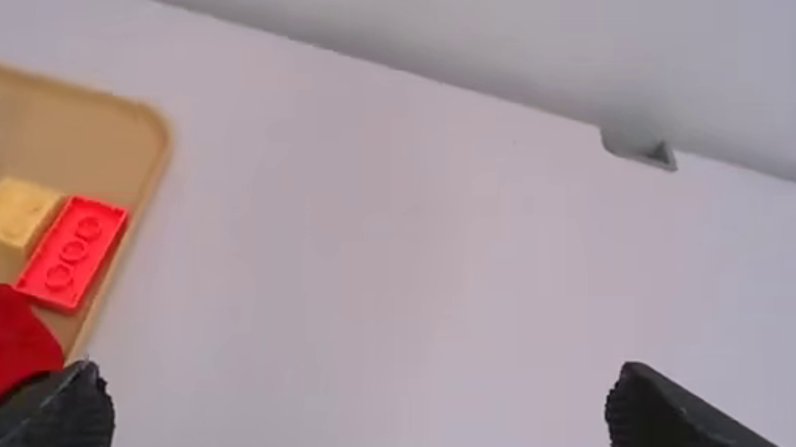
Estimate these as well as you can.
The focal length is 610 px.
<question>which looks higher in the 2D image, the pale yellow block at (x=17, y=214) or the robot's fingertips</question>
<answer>the pale yellow block at (x=17, y=214)</answer>
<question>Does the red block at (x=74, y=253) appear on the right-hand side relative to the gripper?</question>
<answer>nope</answer>
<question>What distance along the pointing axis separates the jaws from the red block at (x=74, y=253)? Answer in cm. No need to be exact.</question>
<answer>20 cm</answer>
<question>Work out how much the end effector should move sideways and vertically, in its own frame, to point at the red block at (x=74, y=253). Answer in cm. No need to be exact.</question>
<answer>14 cm to the left, then 10 cm down</answer>
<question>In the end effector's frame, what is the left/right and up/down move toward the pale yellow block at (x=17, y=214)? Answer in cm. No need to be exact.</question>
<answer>17 cm to the left, then 8 cm down</answer>
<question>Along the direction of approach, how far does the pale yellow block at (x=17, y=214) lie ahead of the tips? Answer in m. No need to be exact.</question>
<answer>0.20 m</answer>
